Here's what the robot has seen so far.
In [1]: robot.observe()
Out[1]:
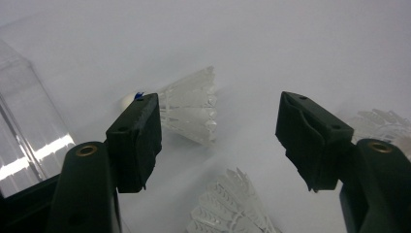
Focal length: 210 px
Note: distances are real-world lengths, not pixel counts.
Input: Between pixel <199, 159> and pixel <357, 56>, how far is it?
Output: About 8.7 inches.
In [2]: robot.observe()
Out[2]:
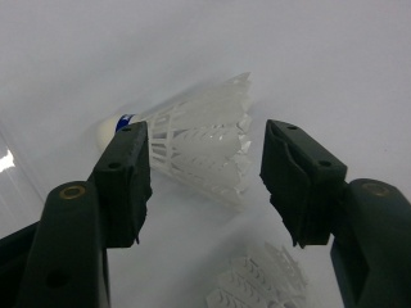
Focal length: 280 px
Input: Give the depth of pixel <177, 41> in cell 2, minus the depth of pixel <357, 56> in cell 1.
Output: -3.1 inches.
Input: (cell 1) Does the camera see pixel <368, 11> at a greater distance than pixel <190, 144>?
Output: Yes.
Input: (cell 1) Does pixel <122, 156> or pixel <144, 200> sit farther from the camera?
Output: Pixel <144, 200>.
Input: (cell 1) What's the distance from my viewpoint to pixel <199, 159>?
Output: About 7.3 inches.
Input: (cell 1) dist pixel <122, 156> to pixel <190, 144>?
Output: About 4.5 inches.
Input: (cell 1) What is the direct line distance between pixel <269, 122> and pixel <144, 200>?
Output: About 5.2 inches.
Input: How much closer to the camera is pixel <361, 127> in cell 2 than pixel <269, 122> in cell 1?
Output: 1.4 inches.
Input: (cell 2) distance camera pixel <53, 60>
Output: About 6.3 inches.
